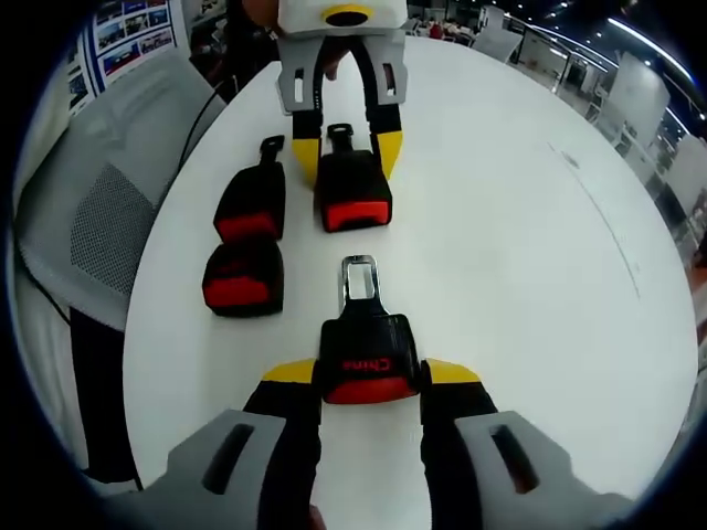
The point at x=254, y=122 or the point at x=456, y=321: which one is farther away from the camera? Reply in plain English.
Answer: Probably the point at x=254, y=122.
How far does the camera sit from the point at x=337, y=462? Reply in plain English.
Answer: 98 mm.
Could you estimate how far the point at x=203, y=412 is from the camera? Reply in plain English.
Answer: It's 106 mm away.
